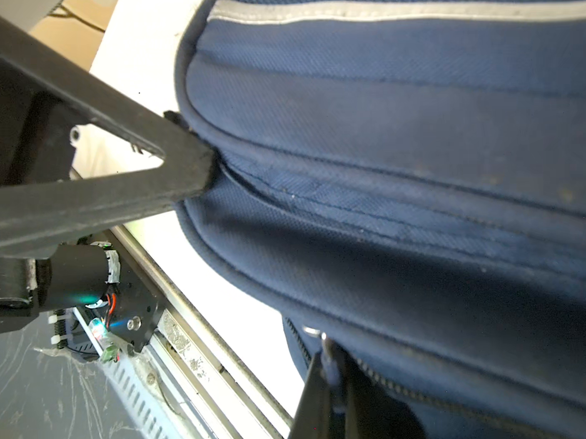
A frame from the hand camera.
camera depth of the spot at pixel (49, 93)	4 inches
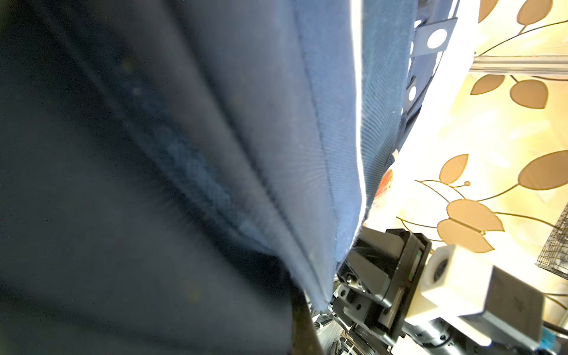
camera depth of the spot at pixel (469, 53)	23 inches
